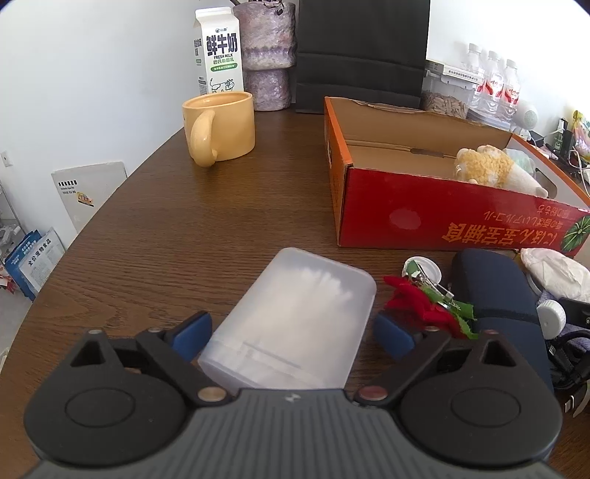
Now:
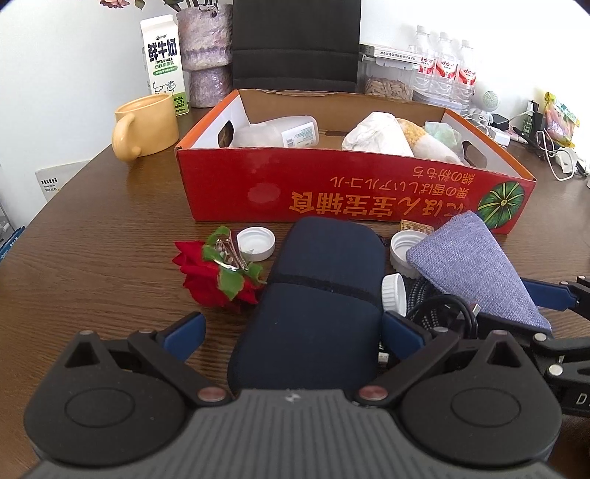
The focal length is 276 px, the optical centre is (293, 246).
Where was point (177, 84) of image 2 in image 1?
[236, 83]
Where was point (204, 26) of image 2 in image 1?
[268, 23]
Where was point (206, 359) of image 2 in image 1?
hidden
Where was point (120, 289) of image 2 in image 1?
hidden
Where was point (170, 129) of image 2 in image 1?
[249, 133]
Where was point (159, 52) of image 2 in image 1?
[218, 46]
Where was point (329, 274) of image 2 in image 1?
[512, 305]
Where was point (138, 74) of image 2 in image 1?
[179, 70]
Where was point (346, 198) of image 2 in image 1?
[489, 229]
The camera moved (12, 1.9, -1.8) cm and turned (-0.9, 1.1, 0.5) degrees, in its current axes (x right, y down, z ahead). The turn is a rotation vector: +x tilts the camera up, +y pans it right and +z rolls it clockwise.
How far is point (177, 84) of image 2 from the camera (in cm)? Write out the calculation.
Same point in image 1: (236, 83)
Lens distortion: too large to triangulate
Estimated depth ≈ 45.9 cm
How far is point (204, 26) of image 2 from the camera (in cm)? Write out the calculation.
Same point in image 1: (268, 23)
Lens distortion: too large to triangulate
Estimated depth ≈ 39.6 cm
